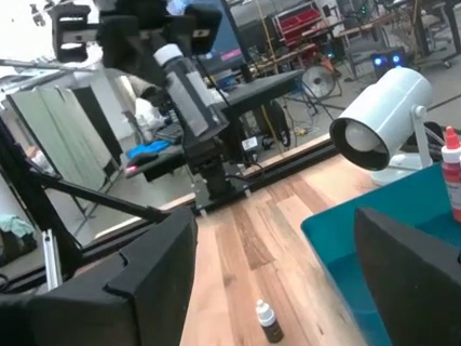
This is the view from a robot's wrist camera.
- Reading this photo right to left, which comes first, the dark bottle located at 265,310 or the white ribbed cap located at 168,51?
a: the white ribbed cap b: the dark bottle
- b
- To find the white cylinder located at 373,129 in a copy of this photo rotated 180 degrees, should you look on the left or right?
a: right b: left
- b
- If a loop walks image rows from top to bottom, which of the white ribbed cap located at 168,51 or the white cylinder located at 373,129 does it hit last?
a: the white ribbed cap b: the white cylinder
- b
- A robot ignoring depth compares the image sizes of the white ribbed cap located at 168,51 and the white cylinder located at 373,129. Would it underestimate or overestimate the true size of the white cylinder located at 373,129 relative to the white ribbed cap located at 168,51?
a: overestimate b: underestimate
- b
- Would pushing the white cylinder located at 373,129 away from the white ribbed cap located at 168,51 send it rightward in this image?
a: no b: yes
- b
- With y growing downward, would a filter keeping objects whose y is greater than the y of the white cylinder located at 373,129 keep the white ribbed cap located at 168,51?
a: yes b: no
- b
